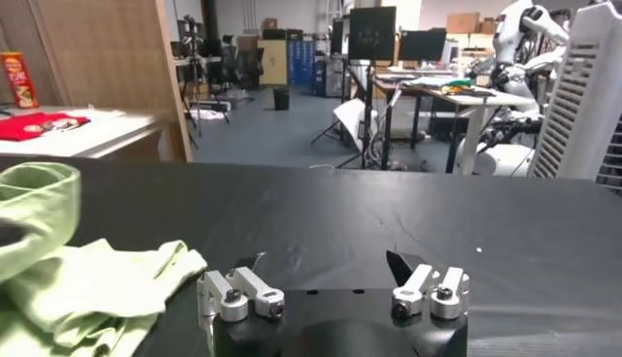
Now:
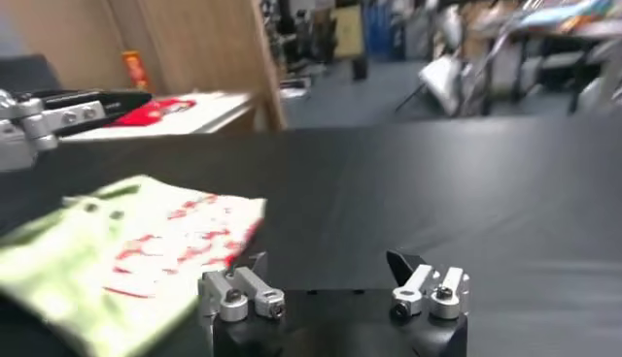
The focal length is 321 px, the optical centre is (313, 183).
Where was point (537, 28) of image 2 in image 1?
[427, 89]
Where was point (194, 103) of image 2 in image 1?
[87, 120]
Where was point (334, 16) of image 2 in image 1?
[261, 46]
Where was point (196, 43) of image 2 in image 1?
[99, 55]
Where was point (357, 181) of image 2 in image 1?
[232, 222]
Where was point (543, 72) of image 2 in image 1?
[434, 123]
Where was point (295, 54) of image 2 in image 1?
[219, 77]
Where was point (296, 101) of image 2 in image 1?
[216, 123]
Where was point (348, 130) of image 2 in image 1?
[239, 169]
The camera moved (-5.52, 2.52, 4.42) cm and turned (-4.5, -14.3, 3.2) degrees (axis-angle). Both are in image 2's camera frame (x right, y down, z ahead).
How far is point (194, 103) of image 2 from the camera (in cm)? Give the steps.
In image 1: (87, 120)
Lens distortion: small
Corrected for the turn = (87, 120) rotated by (4.5, 14.3, -3.2) degrees = (185, 112)
Disparity in x = 185 − 194 = -9 px, too small to triangulate
Estimated depth ≈ 110.3 cm
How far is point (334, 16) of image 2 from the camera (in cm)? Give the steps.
In image 1: (261, 46)
Lens distortion: small
Corrected for the turn = (261, 46) rotated by (4.5, 14.3, -3.2) degrees = (333, 18)
Disparity in y = 18 − 16 = 2 px, too small to triangulate
Estimated depth ≈ 719.1 cm
